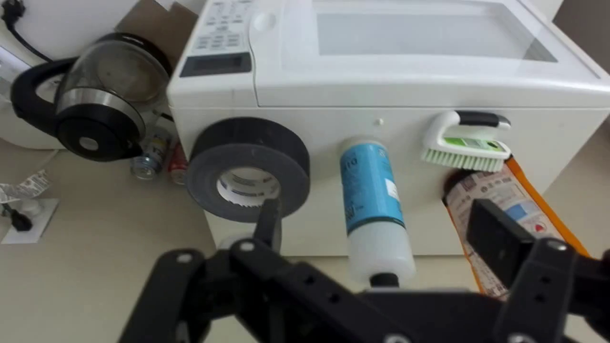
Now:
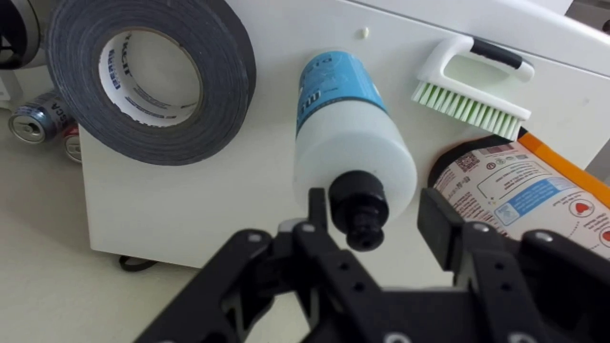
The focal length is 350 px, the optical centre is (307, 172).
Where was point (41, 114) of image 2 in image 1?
[148, 159]
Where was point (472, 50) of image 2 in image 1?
[460, 124]
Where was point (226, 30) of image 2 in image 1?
[290, 158]
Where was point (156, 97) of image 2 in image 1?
[246, 178]
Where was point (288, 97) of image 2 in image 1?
[333, 163]
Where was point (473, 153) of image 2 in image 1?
[472, 177]
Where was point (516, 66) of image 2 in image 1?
[495, 126]
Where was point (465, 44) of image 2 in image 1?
[454, 120]
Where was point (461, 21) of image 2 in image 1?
[449, 101]
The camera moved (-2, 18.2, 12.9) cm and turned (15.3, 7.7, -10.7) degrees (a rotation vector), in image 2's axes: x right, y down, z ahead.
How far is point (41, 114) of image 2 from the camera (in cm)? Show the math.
Same point in image 1: (148, 159)
Lens distortion: small
Without the rotation = (148, 159) rotated by (-15.3, -7.7, 10.7) degrees = (81, 219)
Parallax in y = 219 − 114 = 105 px
Pixels from centre = 219 − 172 = 47 px
Depth = (focal length × move down − pixels from centre × move ahead) / parallax = (350 × 18.2 − 47 × 12.9) / 105 = (6370 − 606.3) / 105 = 5763.7 / 105 = 54.9 cm
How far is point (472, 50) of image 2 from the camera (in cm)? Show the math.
Same point in image 1: (460, 124)
Lens distortion: small
Without the rotation = (460, 124) rotated by (-15.3, -7.7, 10.7) degrees = (405, 242)
Parallax in y = 242 − 50 = 192 px
Pixels from centre = 242 − 172 = 70 px
Depth = (focal length × move down − pixels from centre × move ahead) / parallax = (350 × 18.2 − 70 × 12.9) / 192 = (6370 − 903) / 192 = 5467 / 192 = 28.5 cm
